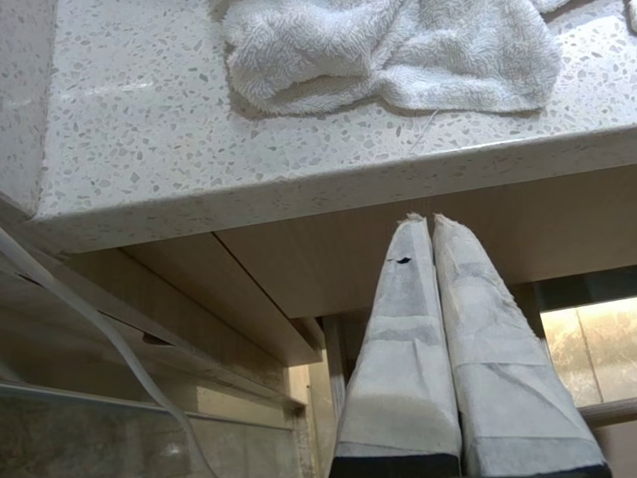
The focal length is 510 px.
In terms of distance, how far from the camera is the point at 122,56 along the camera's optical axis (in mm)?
263

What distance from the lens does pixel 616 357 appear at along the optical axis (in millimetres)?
941

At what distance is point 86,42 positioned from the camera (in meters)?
0.27

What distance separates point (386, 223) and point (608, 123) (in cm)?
15.8

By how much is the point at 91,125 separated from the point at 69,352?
153 millimetres

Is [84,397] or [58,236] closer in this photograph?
[58,236]

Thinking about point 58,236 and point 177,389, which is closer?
point 58,236

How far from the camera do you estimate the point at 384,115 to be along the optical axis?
23.0 centimetres

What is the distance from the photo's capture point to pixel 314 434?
96.7 centimetres

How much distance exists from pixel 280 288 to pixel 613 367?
2.685 ft

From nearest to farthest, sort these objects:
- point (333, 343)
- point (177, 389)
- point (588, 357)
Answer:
point (177, 389)
point (333, 343)
point (588, 357)

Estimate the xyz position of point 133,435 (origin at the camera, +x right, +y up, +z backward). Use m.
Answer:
(-0.356, -0.382, -1.001)

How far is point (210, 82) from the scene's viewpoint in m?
0.25

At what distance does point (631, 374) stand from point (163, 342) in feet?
3.06

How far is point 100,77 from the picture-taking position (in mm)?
260

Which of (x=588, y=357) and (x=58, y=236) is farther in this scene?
(x=588, y=357)

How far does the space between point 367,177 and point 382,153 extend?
0.01m

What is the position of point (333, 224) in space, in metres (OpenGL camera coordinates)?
(0.010, 0.009, -0.335)

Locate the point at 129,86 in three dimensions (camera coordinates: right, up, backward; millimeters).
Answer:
(-90, 72, -255)

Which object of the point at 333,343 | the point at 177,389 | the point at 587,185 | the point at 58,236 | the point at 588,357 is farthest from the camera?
the point at 588,357

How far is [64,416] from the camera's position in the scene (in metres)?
1.04

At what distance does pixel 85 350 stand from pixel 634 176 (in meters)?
0.38

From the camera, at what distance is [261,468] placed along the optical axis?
694mm
